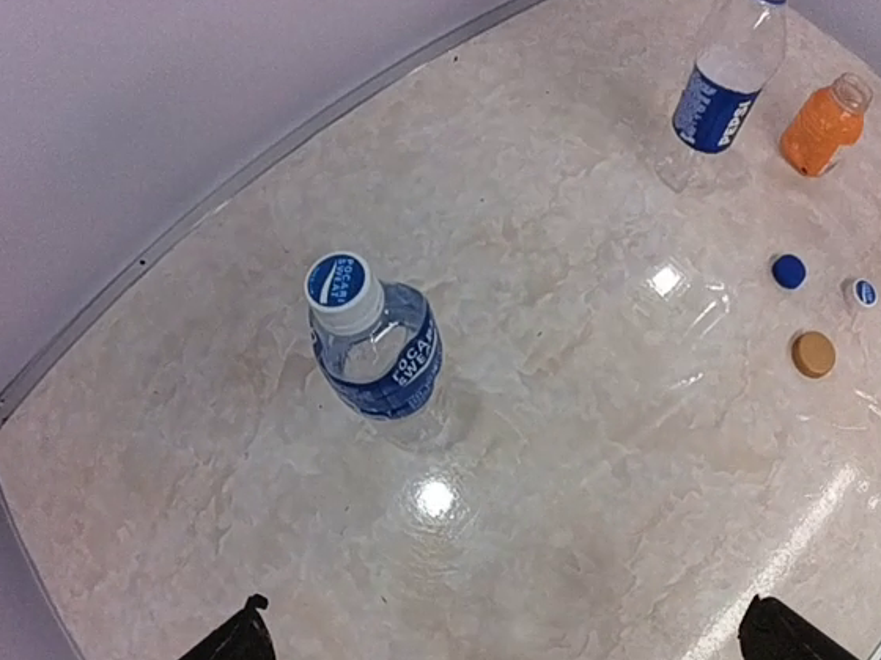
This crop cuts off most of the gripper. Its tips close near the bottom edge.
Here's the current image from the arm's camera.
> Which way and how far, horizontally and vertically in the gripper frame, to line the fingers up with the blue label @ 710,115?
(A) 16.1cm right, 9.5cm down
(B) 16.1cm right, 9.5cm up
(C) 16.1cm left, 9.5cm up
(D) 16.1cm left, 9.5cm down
B
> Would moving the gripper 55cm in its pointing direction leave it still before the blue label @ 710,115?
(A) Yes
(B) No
B
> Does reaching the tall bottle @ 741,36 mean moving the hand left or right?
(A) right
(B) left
A
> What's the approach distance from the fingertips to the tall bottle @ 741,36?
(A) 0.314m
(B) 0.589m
A
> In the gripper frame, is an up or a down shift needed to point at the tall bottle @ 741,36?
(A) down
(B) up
B
